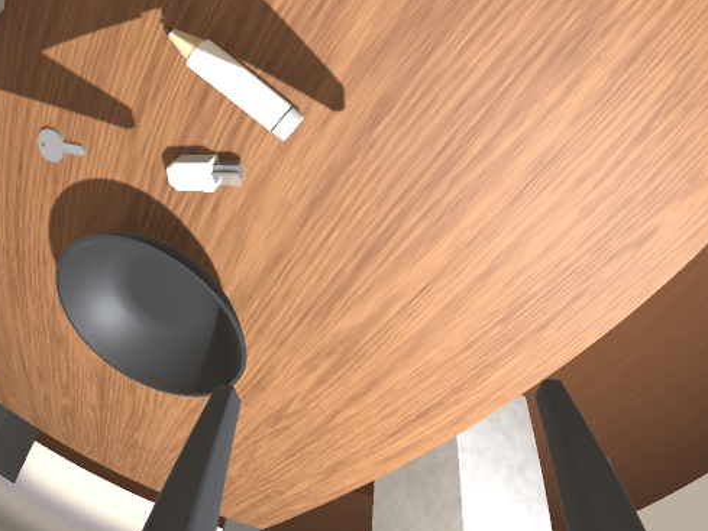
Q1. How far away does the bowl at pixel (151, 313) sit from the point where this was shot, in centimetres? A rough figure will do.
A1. 28 cm

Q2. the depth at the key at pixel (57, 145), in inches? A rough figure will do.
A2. 8 in

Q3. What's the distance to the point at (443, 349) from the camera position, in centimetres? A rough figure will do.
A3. 28 cm

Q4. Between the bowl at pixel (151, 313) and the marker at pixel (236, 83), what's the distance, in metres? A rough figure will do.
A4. 0.19 m

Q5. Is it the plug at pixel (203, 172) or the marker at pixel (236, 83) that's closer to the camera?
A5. The marker

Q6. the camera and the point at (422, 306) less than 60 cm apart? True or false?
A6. True

